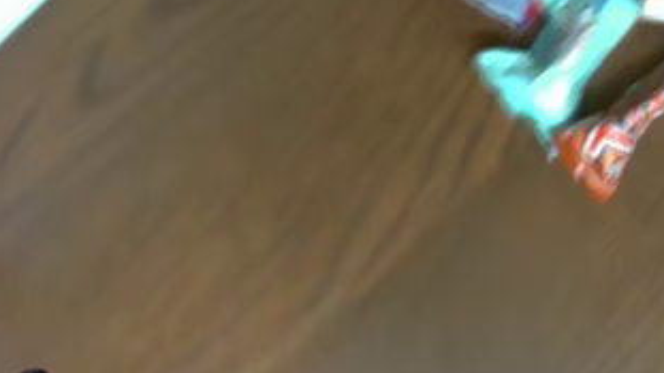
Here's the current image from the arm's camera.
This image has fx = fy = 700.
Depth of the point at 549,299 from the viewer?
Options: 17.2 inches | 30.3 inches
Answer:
17.2 inches
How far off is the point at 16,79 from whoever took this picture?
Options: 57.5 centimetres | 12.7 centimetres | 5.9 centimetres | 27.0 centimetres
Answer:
57.5 centimetres
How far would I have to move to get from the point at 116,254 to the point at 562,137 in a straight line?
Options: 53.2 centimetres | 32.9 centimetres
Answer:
32.9 centimetres
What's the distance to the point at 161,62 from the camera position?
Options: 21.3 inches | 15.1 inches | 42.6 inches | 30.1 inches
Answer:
21.3 inches
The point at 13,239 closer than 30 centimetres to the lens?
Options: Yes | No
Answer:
No
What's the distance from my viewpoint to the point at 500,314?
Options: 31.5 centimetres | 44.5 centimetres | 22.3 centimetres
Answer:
44.5 centimetres
